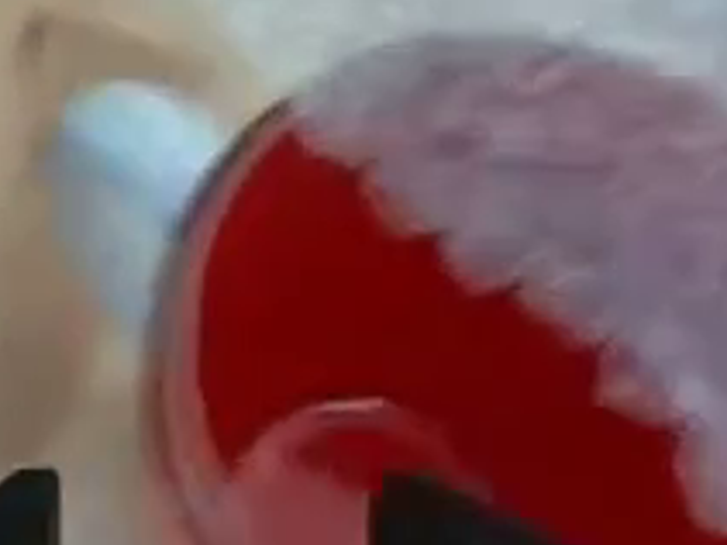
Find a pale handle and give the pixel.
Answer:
[115, 201]

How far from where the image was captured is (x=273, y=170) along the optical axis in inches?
5.68

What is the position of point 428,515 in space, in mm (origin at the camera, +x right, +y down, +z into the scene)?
(5, 20, 96)

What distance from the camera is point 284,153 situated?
14.4cm

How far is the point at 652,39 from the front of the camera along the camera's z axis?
28.9cm

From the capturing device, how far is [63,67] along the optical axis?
0.251 meters

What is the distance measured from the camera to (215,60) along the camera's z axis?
0.261 m

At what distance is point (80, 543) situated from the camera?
0.690ft

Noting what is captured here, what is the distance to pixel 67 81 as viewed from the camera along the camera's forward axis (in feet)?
0.819

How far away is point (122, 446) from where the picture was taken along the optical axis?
0.722 ft

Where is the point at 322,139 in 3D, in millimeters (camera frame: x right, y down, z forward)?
(-6, -17, 148)

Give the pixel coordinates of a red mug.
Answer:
(518, 381)
